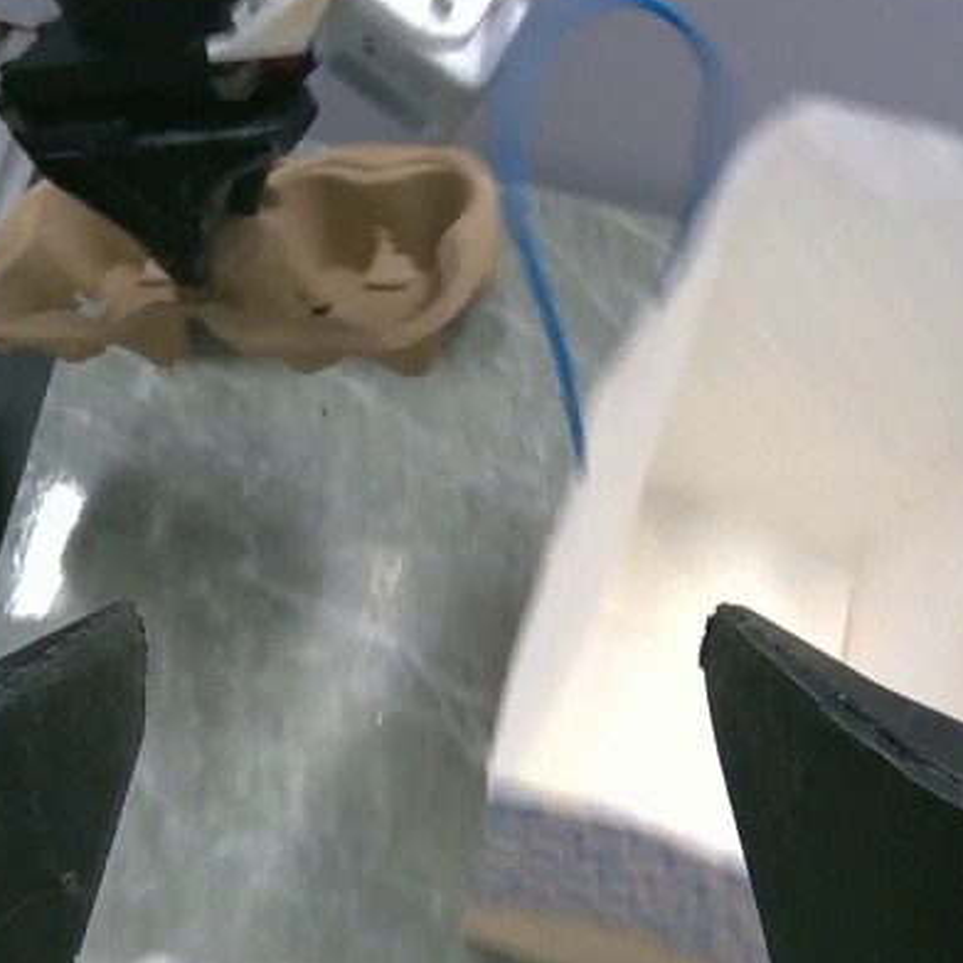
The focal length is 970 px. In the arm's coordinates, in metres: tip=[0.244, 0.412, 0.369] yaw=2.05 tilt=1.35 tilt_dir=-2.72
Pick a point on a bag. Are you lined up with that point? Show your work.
Bag: at (865, 415)
Spot straight below the gripper: (267, 872)
Error right in the picture ≈ 0.265 m
Error up in the picture ≈ 0.209 m
Picture right, in the arm's axes = (cos(yaw), sin(yaw)) = (cos(2.05), sin(2.05)) = (-0.461, 0.887)
Picture up, in the arm's axes = (-sin(yaw), cos(yaw)) = (-0.887, -0.461)
Move = error right × picture right + error up × picture up = 0.265 × (-0.461, 0.887) + 0.209 × (-0.887, -0.461) = (-0.308, 0.139) m
Target = tip + move = (0.244, 0.412) + (-0.308, 0.139) = (-0.064, 0.551) m
Distance to move = √((-0.308)² + 0.139²) = 0.338 m
Lined up (within 0.02 m)? 0.338 ≥ 0.02, so no
